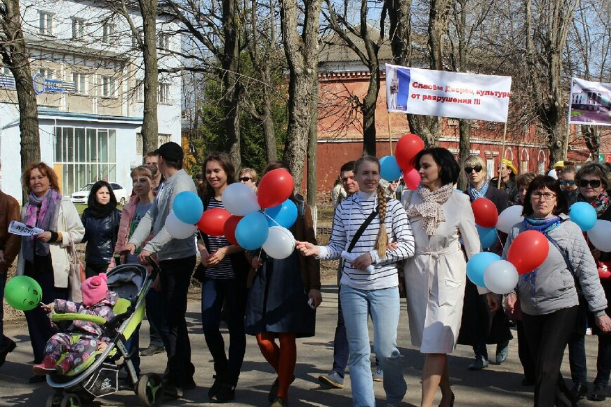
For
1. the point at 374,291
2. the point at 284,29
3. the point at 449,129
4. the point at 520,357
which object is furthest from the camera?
the point at 449,129

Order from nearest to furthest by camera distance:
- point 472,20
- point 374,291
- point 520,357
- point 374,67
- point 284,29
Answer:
point 374,291 → point 520,357 → point 284,29 → point 374,67 → point 472,20

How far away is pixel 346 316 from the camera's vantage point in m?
5.94

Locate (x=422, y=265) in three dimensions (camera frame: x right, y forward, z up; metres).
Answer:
(0.78, 5.92, -0.41)

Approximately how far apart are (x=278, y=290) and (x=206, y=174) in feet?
3.63

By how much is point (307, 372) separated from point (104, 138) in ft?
159

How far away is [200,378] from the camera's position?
301 inches

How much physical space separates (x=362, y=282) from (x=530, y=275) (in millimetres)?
1088

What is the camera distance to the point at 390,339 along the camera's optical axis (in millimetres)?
5914

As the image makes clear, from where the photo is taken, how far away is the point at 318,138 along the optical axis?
47.8m

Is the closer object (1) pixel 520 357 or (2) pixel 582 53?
(1) pixel 520 357

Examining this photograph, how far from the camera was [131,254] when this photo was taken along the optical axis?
24.6ft

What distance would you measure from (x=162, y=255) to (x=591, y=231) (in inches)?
130

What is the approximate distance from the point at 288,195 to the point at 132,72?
18.1 meters

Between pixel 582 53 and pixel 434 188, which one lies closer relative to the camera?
pixel 434 188

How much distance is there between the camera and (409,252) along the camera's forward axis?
19.1ft

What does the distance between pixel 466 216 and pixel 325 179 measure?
136 feet

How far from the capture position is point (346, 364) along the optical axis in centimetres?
753

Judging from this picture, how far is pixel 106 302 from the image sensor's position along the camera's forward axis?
21.6ft

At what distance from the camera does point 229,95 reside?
21788 mm

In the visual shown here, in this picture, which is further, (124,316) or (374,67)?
(374,67)

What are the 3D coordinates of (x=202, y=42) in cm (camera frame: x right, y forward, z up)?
(-273, 2327, 425)

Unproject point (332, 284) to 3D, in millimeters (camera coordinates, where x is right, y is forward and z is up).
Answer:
(438, 14468, -1329)
